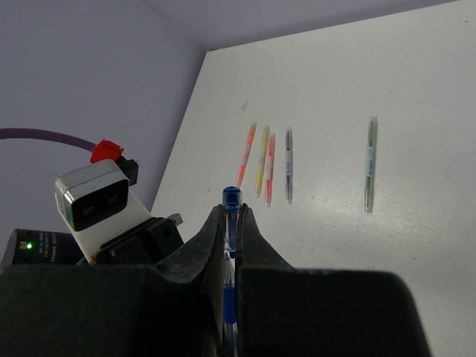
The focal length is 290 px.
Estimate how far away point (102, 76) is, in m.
0.719
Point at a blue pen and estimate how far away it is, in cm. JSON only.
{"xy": [232, 193], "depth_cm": 13.5}
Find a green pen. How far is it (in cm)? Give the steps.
Pixel: (372, 126)
Edge pixels: (368, 212), (372, 116)
Size in pixels = sqrt((372 - 368)**2 + (212 - 116)**2) = 96 px
Real size ~ 15.6 cm
Depth = focal length * real size / size in pixels = 290 * 15.6 / 96 = 47.1 cm
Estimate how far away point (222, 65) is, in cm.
80.2
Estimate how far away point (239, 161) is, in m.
0.652
